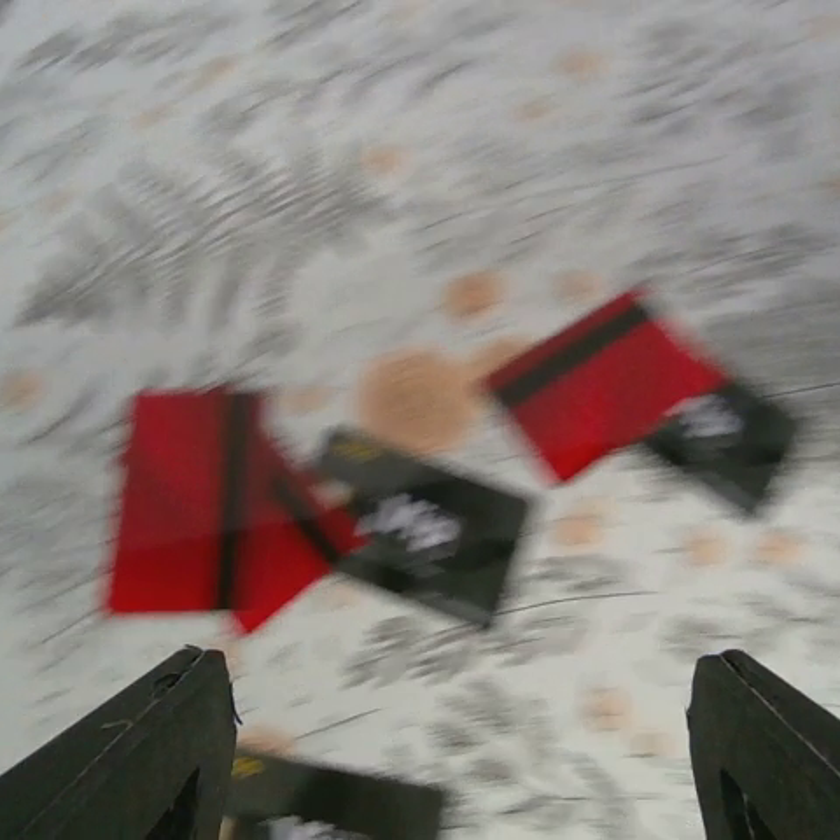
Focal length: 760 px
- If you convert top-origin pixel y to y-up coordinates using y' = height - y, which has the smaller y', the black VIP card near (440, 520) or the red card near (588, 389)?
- The black VIP card.
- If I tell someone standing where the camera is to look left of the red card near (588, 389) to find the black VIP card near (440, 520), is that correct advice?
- Yes.
